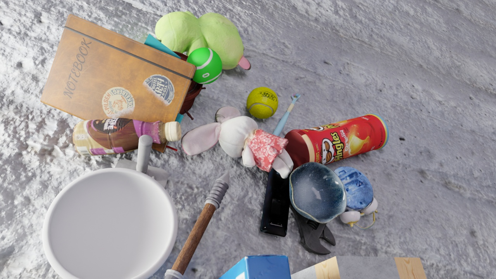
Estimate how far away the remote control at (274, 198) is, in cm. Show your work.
Opposite edges: (277, 172), (269, 234)
Physical size across the line of sight ≈ 11.2 cm
Apparent size = sqrt((277 - 269)^2 + (234 - 172)^2) = 63 px
Focal length ≈ 360 px
Depth = focal length * physical size / apparent size = 360 * 11.2 / 63 = 64.0 cm
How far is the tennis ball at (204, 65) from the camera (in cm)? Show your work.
Opposite edges: (204, 47), (204, 84)
Physical size across the line of sight ≈ 6.7 cm
Apparent size = 84 - 47 = 37 px
Depth = focal length * physical size / apparent size = 360 * 6.7 / 37 = 65.2 cm
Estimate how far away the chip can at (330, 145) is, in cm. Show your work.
Opposite edges: (287, 151), (388, 131)
Physical size across the line of sight ≈ 21.2 cm
Apparent size = sqrt((388 - 287)^2 + (151 - 131)^2) = 103 px
Depth = focal length * physical size / apparent size = 360 * 21.2 / 103 = 74.1 cm
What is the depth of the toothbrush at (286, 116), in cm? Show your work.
Opposite edges: (297, 93), (275, 135)
Physical size across the line of sight ≈ 10.2 cm
Apparent size = sqrt((297 - 275)^2 + (135 - 93)^2) = 47 px
Depth = focal length * physical size / apparent size = 360 * 10.2 / 47 = 78.1 cm
